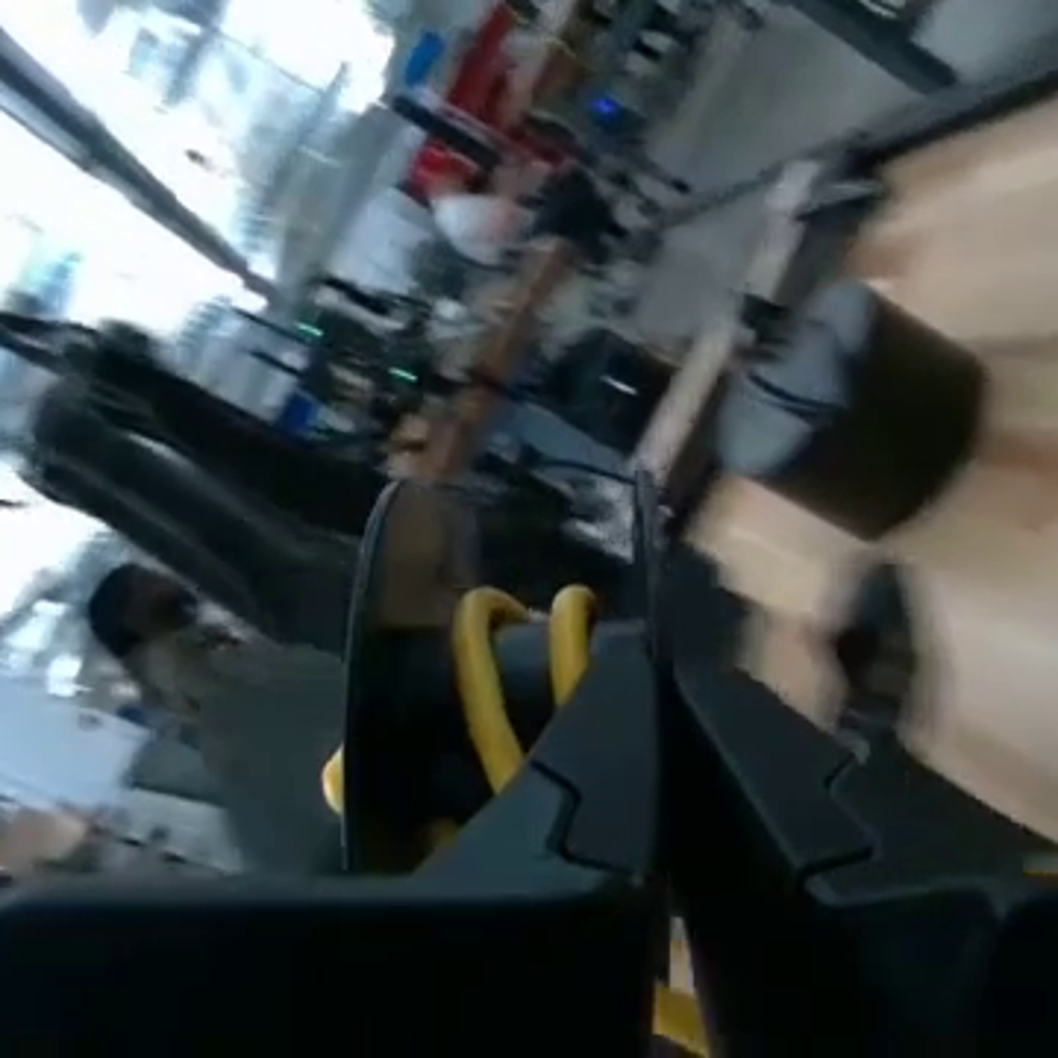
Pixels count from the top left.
1. Determine the physical width of the black spool @ x=847, y=412.
A. 10.0 cm
B. 5.5 cm
A
